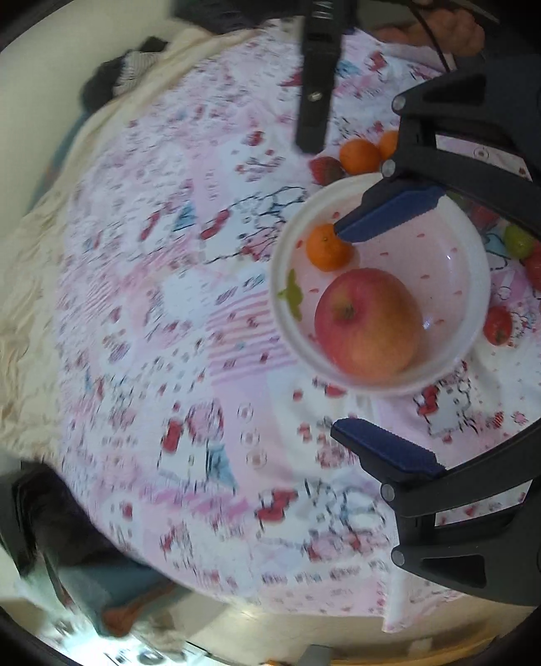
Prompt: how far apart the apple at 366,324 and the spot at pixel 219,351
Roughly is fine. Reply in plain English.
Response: Roughly 157 mm in a straight line.

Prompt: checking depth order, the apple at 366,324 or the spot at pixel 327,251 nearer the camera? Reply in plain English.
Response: Should be the apple at 366,324.

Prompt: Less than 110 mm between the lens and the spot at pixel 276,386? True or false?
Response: False

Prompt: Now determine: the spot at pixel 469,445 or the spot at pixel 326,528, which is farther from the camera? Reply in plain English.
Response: The spot at pixel 326,528, it's more distant.

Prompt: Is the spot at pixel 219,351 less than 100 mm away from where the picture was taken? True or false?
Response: False

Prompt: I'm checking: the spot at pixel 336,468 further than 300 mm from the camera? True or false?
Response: False

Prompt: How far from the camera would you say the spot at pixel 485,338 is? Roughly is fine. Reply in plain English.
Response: It's 152 mm away.

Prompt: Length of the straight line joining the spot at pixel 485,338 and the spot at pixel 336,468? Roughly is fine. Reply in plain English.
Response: The distance is about 170 mm.

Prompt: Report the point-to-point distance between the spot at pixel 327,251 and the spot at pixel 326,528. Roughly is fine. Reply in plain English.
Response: About 251 mm apart.

